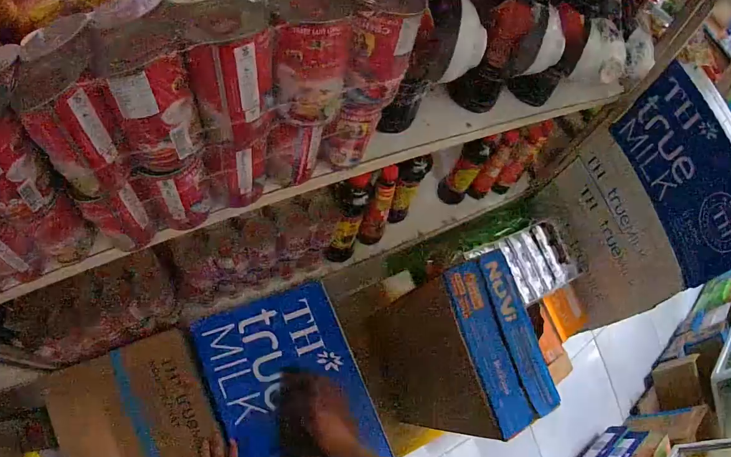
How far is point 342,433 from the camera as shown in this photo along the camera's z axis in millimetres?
591

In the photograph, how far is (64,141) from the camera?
0.541 feet

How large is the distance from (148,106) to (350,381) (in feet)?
1.913

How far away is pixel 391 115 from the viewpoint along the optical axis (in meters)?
0.382

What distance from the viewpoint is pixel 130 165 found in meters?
0.209

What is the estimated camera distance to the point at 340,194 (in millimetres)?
587

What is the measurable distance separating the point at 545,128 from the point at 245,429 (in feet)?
2.821

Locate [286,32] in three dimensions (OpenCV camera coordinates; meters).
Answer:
(-0.041, -0.111, 0.194)

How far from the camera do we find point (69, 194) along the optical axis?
0.207m

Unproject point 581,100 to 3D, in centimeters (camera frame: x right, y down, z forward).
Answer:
(35.1, -20.0, 51.7)

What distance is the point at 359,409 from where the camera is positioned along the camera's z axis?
624mm

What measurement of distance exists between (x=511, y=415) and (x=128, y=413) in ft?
1.992

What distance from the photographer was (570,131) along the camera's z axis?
2.626ft

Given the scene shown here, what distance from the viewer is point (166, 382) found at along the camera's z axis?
0.536 metres

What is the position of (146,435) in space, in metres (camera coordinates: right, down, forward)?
(-0.344, 0.343, 0.482)

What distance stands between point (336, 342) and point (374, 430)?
177mm

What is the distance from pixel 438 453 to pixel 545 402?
0.767 meters
